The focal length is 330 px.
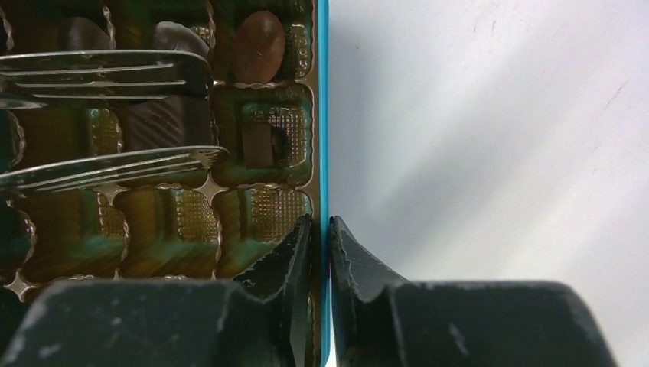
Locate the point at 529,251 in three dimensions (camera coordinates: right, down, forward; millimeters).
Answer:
(130, 42, 206)

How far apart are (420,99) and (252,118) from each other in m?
0.096

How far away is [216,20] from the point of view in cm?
15.7

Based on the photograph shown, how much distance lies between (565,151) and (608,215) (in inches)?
2.01

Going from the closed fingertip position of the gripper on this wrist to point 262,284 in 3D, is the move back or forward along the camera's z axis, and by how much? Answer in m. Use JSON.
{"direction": "back", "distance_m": 0.075}

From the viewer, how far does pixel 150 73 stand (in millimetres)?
132

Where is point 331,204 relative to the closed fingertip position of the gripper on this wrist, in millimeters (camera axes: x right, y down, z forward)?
(7, -5, 46)

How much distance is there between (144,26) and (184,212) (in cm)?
9.4

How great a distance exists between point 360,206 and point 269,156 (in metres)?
0.063

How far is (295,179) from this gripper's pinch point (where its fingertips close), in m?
0.034

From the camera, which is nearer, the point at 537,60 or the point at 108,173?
the point at 108,173

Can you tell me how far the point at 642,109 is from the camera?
0.198m

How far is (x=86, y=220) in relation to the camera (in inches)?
6.71

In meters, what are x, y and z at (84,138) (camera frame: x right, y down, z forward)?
(-0.124, -0.024, 0.171)

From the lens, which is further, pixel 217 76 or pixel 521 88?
pixel 521 88

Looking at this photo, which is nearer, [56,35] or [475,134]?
[56,35]

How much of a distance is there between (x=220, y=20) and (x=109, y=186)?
0.101 metres

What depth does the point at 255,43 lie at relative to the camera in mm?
154

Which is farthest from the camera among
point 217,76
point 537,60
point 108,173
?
point 537,60

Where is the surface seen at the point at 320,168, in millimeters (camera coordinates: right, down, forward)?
(-1, -7, 134)

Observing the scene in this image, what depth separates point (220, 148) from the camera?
148 mm

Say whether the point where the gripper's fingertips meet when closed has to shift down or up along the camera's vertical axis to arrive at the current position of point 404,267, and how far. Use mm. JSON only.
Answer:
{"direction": "down", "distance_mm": 35}

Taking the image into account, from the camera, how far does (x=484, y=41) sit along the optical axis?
0.188 m

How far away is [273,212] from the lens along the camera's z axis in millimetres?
178

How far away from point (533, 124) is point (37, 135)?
263 mm

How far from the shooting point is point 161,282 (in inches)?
1.37

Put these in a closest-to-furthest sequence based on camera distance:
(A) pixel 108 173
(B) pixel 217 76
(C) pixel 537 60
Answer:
(A) pixel 108 173 < (B) pixel 217 76 < (C) pixel 537 60
